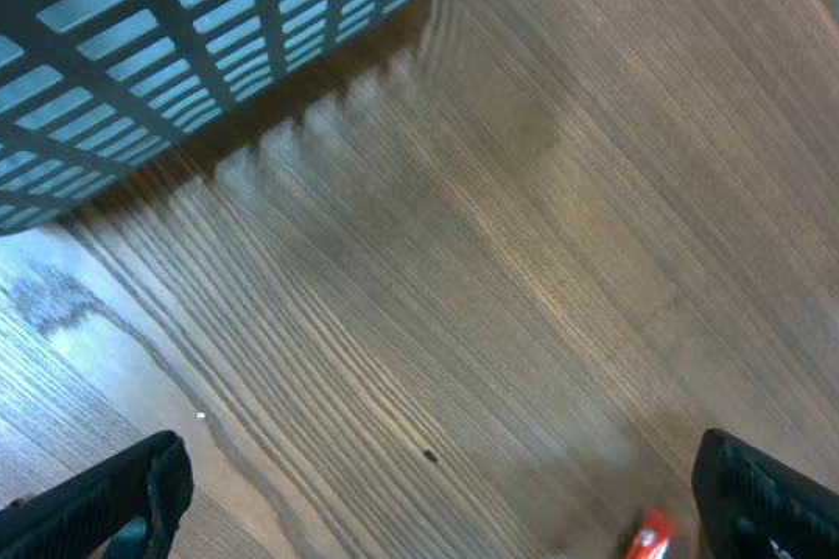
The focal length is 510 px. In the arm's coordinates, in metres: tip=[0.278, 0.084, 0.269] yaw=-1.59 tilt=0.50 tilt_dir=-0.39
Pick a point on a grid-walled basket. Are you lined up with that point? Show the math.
Grid-walled basket: pixel (87, 78)
Spot straight below the gripper: (364, 327)
Error right in the image ~ -0.108 m
Error up in the image ~ 0.105 m
Image right, in the arm's axes = (cos(yaw), sin(yaw)) = (cos(-1.59), sin(-1.59)) = (-0.019, -1.000)
Image up, in the arm's axes = (-sin(yaw), cos(yaw)) = (1.000, -0.019)
Move = error right * image right + error up * image up = -0.108 * (-0.019, -1.000) + 0.105 * (1.000, -0.019) = (0.107, 0.106) m
Goal = tip + move = (0.278, 0.084) + (0.107, 0.106) = (0.385, 0.190) m
Length of the move = sqrt(0.107**2 + 0.106**2) = 0.151 m
Lined up (within 0.02 m)? 0.151 >= 0.02, so no
